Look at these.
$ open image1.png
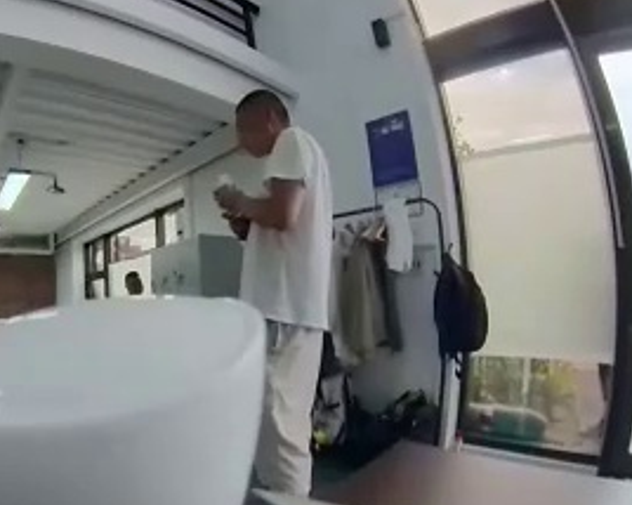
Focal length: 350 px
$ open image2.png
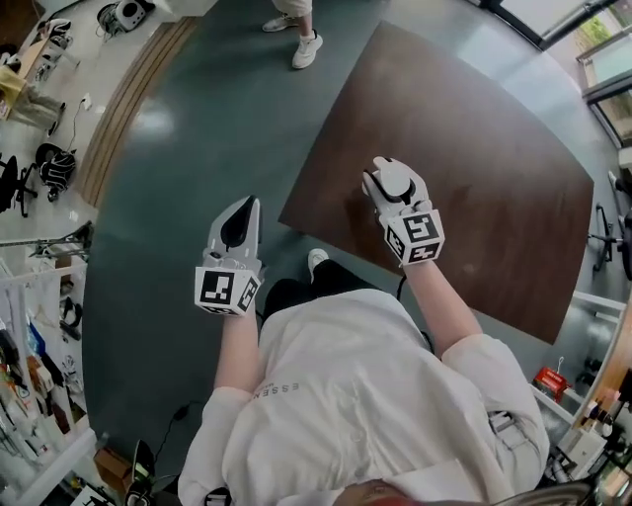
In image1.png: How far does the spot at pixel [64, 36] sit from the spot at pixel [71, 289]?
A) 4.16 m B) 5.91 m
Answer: A) 4.16 m
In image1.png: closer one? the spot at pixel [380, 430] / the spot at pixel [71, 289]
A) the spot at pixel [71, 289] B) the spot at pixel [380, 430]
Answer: B) the spot at pixel [380, 430]
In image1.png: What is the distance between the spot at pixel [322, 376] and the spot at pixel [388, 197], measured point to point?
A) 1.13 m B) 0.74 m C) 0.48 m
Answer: A) 1.13 m
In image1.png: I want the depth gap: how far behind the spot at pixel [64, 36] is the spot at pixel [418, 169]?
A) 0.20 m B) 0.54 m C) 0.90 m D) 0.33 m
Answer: C) 0.90 m
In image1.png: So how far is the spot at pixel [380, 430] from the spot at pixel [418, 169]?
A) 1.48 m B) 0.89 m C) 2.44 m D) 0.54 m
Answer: A) 1.48 m
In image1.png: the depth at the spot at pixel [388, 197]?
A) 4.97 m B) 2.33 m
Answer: B) 2.33 m
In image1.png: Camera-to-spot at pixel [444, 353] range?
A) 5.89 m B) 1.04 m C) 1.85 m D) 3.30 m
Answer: C) 1.85 m
